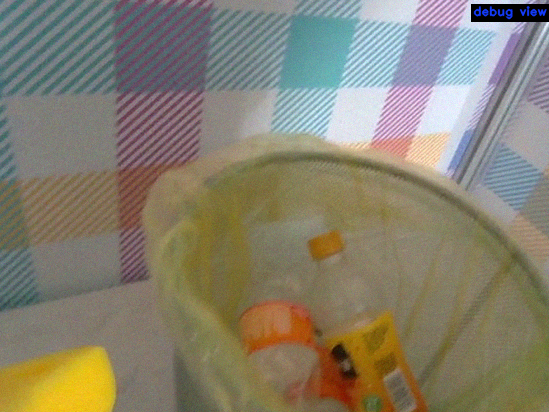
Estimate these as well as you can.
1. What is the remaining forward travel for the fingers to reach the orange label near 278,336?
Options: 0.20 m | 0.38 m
0.20 m
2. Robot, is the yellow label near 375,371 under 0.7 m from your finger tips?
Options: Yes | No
Yes
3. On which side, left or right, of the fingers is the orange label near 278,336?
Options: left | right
left
